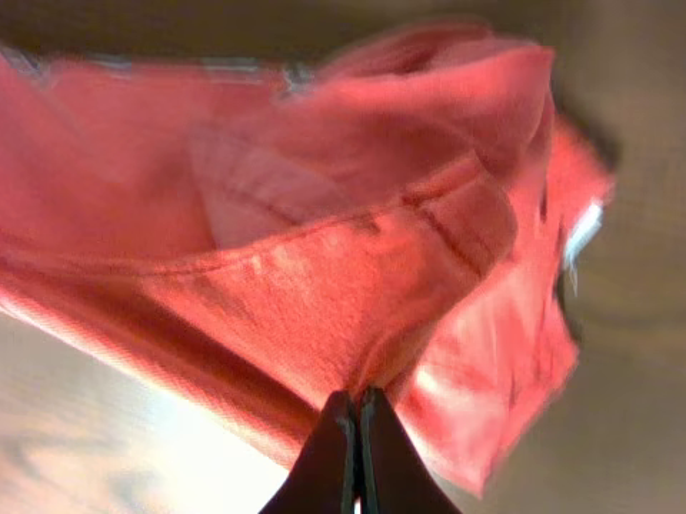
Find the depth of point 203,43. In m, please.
0.257 m
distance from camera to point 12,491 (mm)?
392 mm
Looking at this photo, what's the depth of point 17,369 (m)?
0.352 m
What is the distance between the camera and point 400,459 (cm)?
6.5 cm
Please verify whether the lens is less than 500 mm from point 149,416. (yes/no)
Yes
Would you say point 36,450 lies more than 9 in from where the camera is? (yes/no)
Yes
